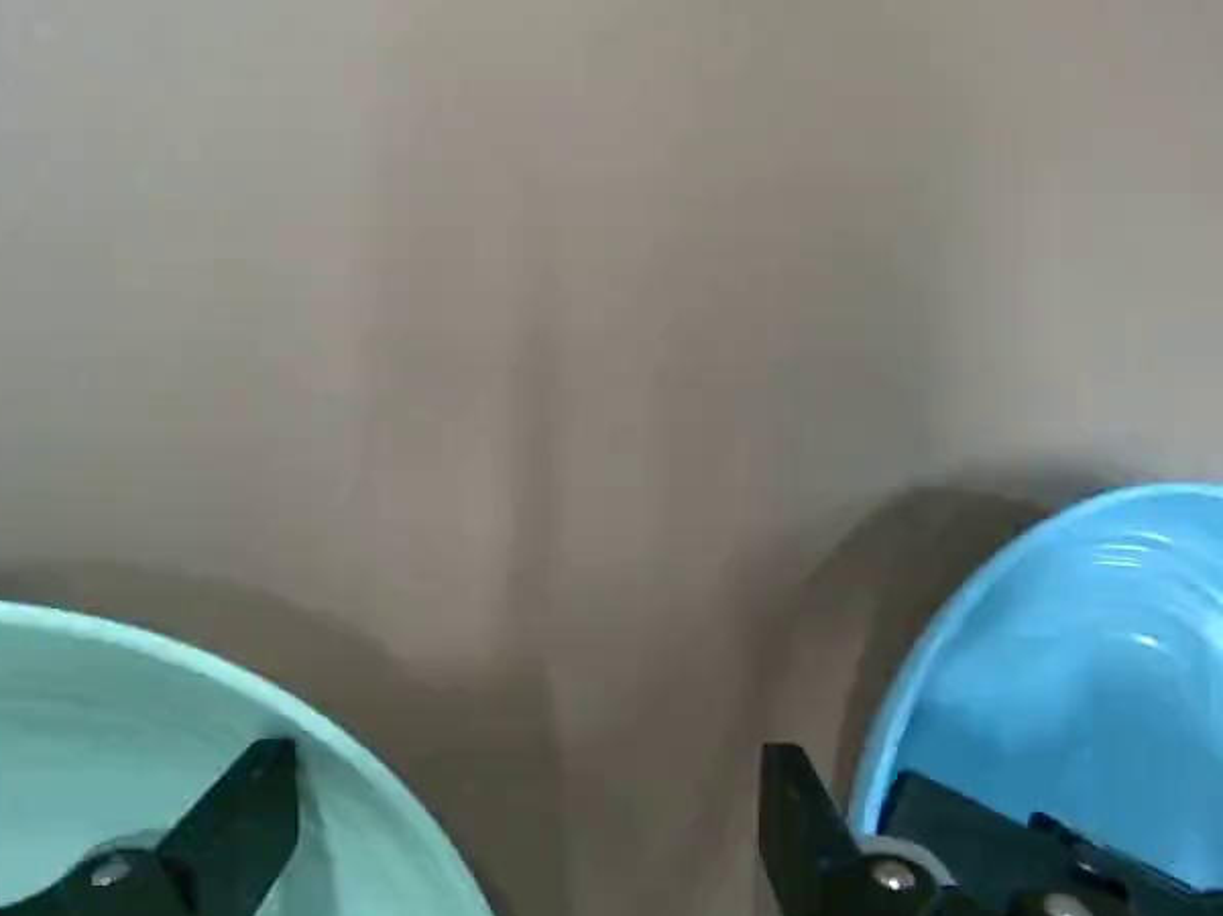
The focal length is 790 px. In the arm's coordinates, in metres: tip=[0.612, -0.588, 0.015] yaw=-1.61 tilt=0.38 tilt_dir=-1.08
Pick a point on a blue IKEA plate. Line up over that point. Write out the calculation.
Blue IKEA plate: pixel (1057, 691)
Spot straight below the gripper: (519, 740)
Offset right in the picture ≈ 0.140 m
Offset up in the picture ≈ 0.004 m
Picture right, in the arm's axes = (cos(yaw), sin(yaw)) = (cos(-1.61), sin(-1.61)) = (-0.039, -0.999)
Picture up, in the arm's axes = (-sin(yaw), cos(yaw)) = (0.999, -0.039)
Move = offset right × picture right + offset up × picture up = 0.140 × (-0.039, -0.999) + 0.004 × (0.999, -0.039) = (-0.001, -0.140) m
Target = tip + move = (0.612, -0.588) + (-0.001, -0.140) = (0.611, -0.728) m
Distance to move = √((-0.001)² + (-0.140)²) = 0.140 m
Already lined up (within 0.02 m)? 0.140 ≥ 0.02, so no
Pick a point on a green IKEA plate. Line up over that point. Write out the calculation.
Green IKEA plate: pixel (72, 729)
Spot straight below the gripper: (519, 740)
Offset right in the picture ≈ -0.081 m
Offset up in the picture ≈ 0.010 m
Picture right, in the arm's axes = (cos(yaw), sin(yaw)) = (cos(-1.61), sin(-1.61)) = (-0.039, -0.999)
Picture up, in the arm's axes = (-sin(yaw), cos(yaw)) = (0.999, -0.039)
Move = offset right × picture right + offset up × picture up = -0.081 × (-0.039, -0.999) + 0.010 × (0.999, -0.039) = (0.013, 0.081) m
Target = tip + move = (0.612, -0.588) + (0.013, 0.081) = (0.625, -0.507) m
Distance to move = √(0.013² + 0.081²) = 0.082 m
Already lined up (within 0.02 m)? 0.082 ≥ 0.02, so no
